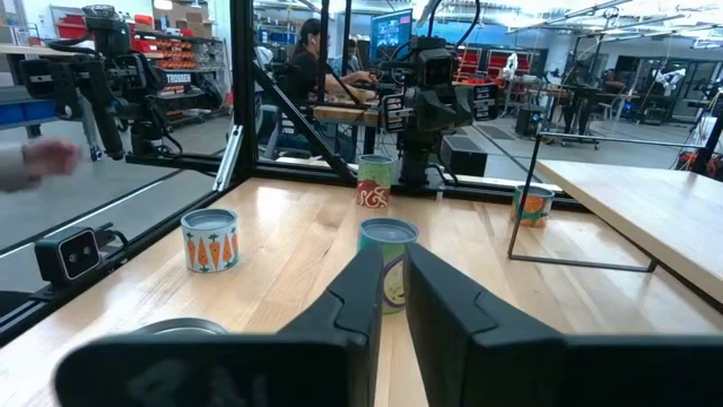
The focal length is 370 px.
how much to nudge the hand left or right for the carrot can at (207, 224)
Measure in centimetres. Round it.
Left by 20 centimetres

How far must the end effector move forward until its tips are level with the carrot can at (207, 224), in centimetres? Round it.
31 centimetres

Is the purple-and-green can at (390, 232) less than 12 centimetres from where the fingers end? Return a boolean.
False

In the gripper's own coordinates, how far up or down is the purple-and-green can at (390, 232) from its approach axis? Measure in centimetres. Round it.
Down by 11 centimetres

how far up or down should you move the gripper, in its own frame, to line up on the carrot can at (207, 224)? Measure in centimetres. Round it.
Down by 13 centimetres

